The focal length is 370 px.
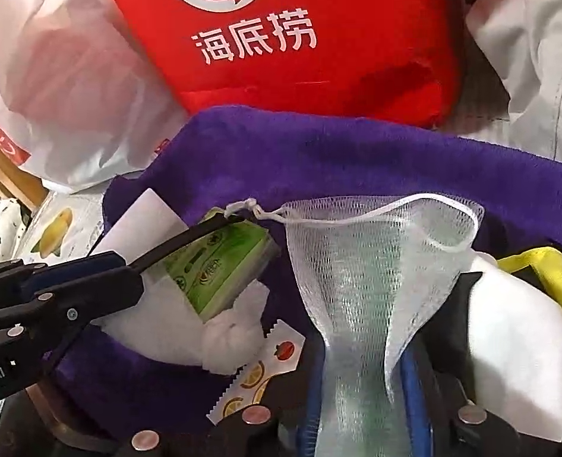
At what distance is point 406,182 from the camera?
0.652 ft

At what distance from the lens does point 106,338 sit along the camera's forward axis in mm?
218

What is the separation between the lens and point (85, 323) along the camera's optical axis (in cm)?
14.3

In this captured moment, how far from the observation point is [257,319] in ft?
0.589

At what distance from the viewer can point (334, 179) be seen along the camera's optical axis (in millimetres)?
225

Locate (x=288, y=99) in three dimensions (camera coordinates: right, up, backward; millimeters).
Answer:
(2, 89, -244)

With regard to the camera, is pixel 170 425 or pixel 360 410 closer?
pixel 360 410

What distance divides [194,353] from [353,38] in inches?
7.33

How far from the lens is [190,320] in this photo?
175 millimetres

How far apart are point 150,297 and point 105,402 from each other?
6.5 cm

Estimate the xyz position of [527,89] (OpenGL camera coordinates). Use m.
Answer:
(0.136, 0.085, -0.164)

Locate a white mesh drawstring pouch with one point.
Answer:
[373,257]

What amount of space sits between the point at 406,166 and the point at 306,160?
2.67 inches

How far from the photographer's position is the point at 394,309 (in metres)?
0.111

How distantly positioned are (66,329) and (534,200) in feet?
0.749

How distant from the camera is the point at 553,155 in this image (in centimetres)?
15.0

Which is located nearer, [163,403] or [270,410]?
[270,410]
